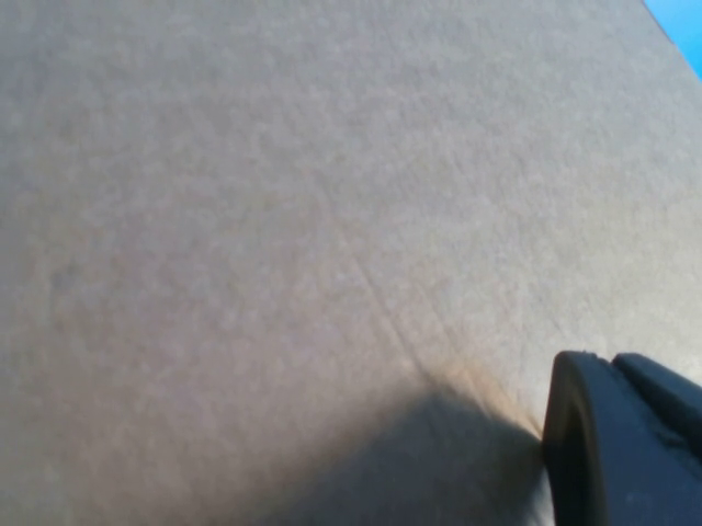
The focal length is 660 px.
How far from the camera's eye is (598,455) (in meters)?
0.082

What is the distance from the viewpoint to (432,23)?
0.203m

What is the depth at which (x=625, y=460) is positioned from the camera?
0.082 meters

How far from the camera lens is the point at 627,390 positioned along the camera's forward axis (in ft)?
0.334

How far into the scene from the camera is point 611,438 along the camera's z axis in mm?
89

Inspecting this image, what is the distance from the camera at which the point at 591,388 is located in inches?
4.01

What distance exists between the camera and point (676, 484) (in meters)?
0.077

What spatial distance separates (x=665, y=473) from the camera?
0.080m
